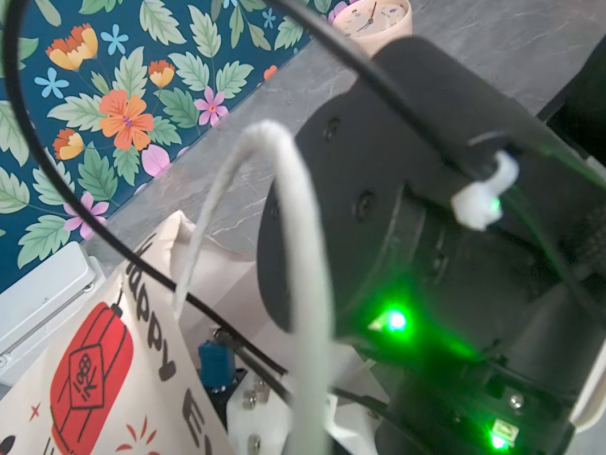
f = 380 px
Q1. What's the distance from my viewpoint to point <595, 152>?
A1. approximately 12 centimeters

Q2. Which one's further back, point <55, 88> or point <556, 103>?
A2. point <55, 88>

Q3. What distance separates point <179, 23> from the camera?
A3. approximately 56 centimeters

